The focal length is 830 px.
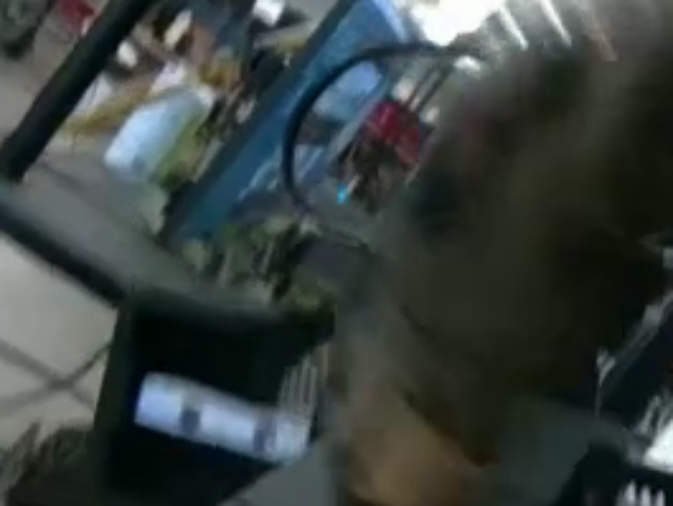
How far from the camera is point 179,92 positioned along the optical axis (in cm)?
150.3

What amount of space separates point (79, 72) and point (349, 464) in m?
1.206

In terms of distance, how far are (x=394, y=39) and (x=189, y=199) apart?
39.9cm

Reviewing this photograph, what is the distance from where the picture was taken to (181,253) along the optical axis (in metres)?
1.367

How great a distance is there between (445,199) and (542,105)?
0.051 ft

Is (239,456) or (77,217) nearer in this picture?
(239,456)

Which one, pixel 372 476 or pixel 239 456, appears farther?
pixel 239 456

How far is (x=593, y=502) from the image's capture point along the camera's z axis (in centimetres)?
17.7

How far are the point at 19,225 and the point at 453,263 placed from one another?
46.74 inches

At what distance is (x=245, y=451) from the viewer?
21.8cm

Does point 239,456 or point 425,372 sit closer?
point 425,372

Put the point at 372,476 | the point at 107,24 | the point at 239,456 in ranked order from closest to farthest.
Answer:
the point at 372,476 < the point at 239,456 < the point at 107,24

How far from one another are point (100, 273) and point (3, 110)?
4596 millimetres

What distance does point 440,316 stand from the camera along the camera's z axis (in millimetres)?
98

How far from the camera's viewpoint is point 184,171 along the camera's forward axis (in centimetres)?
152.1

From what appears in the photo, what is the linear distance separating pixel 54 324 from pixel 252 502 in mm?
3386

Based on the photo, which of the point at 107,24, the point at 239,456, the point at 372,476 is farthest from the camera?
the point at 107,24

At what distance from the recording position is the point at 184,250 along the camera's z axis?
1360 mm

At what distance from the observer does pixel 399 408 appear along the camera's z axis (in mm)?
97

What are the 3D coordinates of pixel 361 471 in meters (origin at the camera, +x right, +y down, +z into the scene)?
(0.003, 0.022, 0.083)

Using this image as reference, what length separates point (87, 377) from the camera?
2963 millimetres

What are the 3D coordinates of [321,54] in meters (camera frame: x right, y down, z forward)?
(-0.013, -0.231, 0.996)

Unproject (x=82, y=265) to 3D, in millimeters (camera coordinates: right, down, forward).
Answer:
(-332, 19, 1201)
